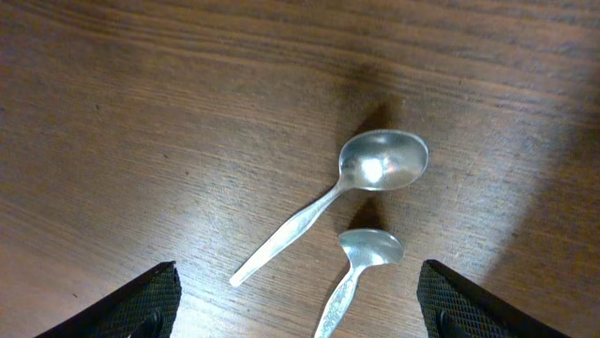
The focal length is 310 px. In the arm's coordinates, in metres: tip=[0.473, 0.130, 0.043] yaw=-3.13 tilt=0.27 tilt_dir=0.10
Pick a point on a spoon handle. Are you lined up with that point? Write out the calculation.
Spoon handle: pixel (296, 225)
Spot straight below the gripper: (329, 195)
Offset right in the image ≈ -0.015 m
Offset up in the image ≈ -0.021 m
Image right, in the arm's axes = (cos(yaw), sin(yaw)) = (cos(-3.13), sin(-3.13)) = (-1.000, -0.012)
Image up, in the arm's axes = (-sin(yaw), cos(yaw)) = (0.012, -1.000)
Move = offset right × image right + offset up × image up = -0.015 × (-1.000, -0.012) + (-0.021) × (0.012, -1.000) = (0.015, 0.021) m
New position = tip + move = (0.473, 0.130) + (0.015, 0.021) = (0.488, 0.151) m
Distance to move = √(0.015² + 0.021²) = 0.026 m
Lined up (within 0.02 m)? 0.026 ≥ 0.02, so no
